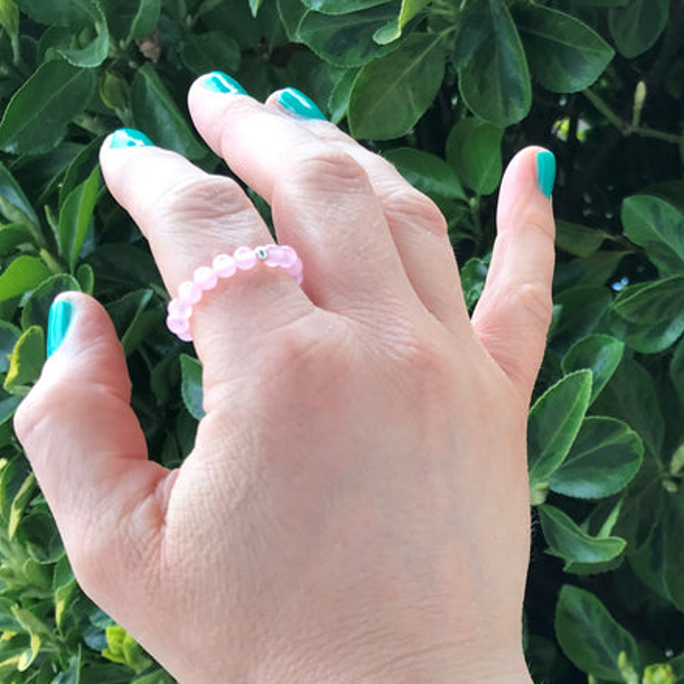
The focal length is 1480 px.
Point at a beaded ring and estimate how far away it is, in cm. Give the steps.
Location: (224, 272)
Endpoints: (168, 311), (288, 246)
Size in pixels = √((288 − 168)² + (311 − 246)²) = 136 px
Actual size ≈ 2.3 cm
Distance from the camera = focal length × actual size / size in pixels = 1480 × 2.3 / 136 = 25.0 cm
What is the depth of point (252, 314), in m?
0.247
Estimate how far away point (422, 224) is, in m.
0.273
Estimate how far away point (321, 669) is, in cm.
24.1
